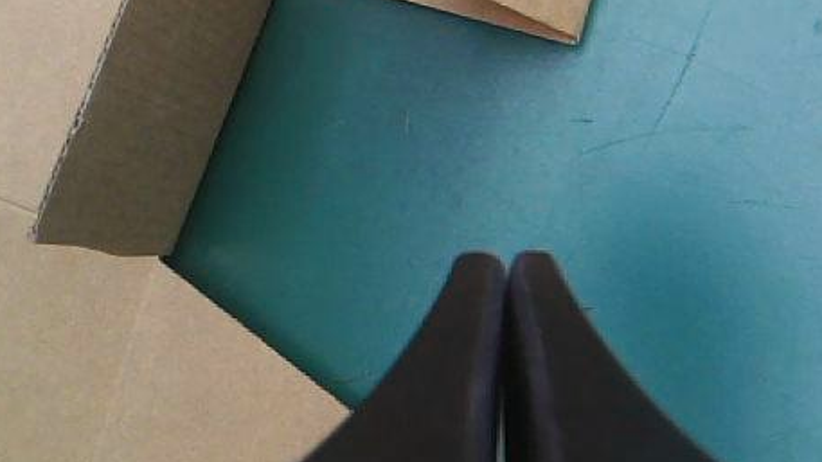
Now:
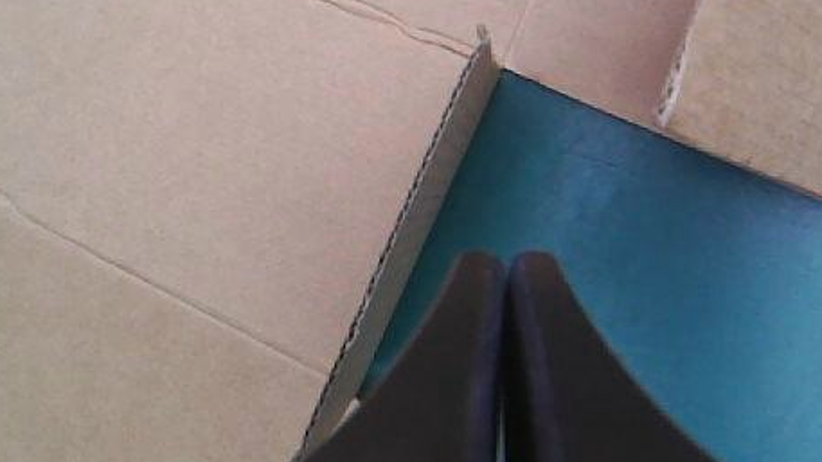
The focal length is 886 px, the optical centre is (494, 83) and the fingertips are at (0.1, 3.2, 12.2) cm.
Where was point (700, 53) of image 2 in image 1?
out of view
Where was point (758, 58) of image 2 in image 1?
out of view
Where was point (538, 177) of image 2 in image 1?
[323, 58]
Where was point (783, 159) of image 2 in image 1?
out of view
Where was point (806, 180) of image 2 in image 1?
out of view
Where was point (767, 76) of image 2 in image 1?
out of view
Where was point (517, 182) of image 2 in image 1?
[308, 67]
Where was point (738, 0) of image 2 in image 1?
out of view
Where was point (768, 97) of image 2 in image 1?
out of view
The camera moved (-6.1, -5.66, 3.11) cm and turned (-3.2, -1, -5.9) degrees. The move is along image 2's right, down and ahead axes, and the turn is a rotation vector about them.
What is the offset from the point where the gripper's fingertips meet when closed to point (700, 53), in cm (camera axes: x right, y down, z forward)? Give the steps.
Same point in image 1: out of view, so can't triangulate
Estimated depth ≈ 16.2 cm
Right of the camera = (x − centre x) × depth / focal length = (700 − 494) × 16.2 / 886 = 3.8 cm
Down from the camera = (y − centre y) × depth / focal length = (53 − 83) × 16.2 / 886 = -0.5 cm
From the fingertips = (right, down, depth) − fingertips = (3.8, -0.5, 16.2) − (0.1, 3.2, 12.2) = (3.7, -3.7, 4.0) cm
Between the fingers? no
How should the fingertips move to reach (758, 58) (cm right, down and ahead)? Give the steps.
Same point in image 1: out of view, so can't triangulate
Estimated depth ≈ 17.7 cm
Right of the camera = (x − centre x) × depth / focal length = (758 − 494) × 17.7 / 886 = 5.3 cm
Down from the camera = (y − centre y) × depth / focal length = (58 − 83) × 17.7 / 886 = -0.5 cm
From the fingertips = (right, down, depth) − fingertips = (5.3, -0.5, 17.7) − (0.1, 3.2, 12.2) = (5.2, -3.7, 5.5) cm
Between the fingers? no
